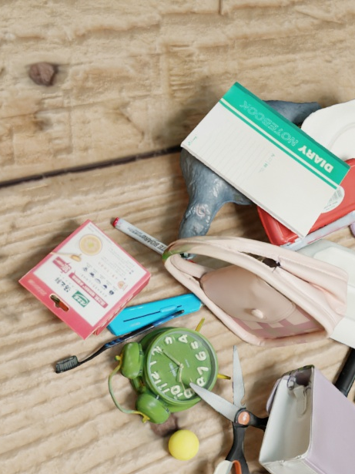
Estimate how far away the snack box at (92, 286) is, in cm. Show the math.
Opposite edges: (118, 245), (53, 313)
Actual span ≈ 12.2 cm
Apparent span = √((118 - 53)² + (313 - 245)²) = 94 px
Focal length ≈ 710 px
Depth = focal length × actual span / apparent span = 710 × 12.2 / 94 = 92.1 cm
